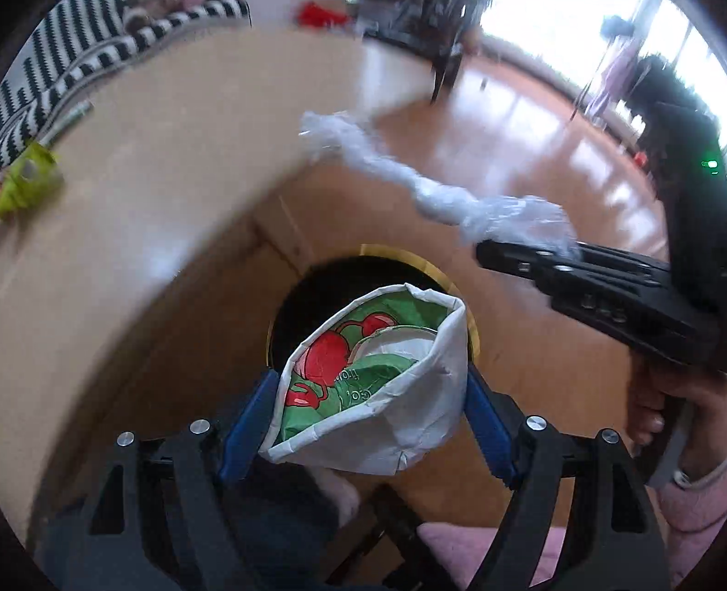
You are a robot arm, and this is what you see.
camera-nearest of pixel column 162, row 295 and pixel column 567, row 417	pixel column 162, row 295
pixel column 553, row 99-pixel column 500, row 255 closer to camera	pixel column 500, row 255
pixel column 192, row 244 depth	12.4 centimeters
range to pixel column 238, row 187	14.3 centimeters
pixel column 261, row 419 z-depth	8.8 centimeters
